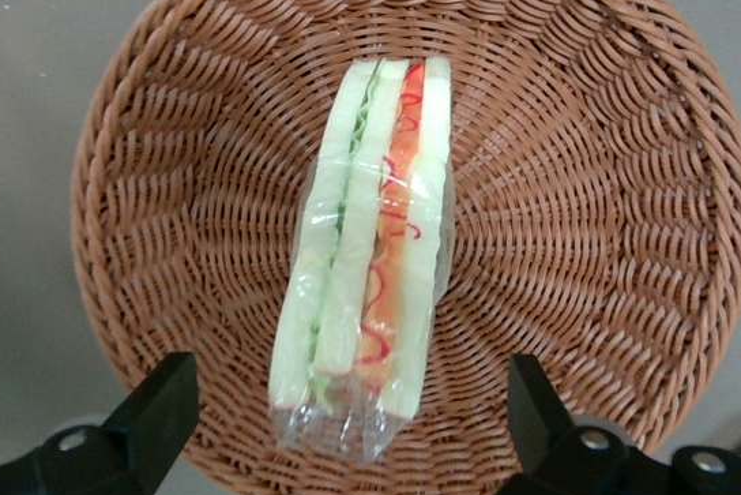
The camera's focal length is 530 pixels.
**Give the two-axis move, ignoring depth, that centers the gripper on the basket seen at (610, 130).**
Adjust 11.6 cm right and 6.6 cm up.

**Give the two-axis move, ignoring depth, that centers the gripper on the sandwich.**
Adjust 0.2 cm right and 2.6 cm up.

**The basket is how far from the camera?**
The depth is 25.3 cm.

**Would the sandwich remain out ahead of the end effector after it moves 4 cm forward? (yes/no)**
no

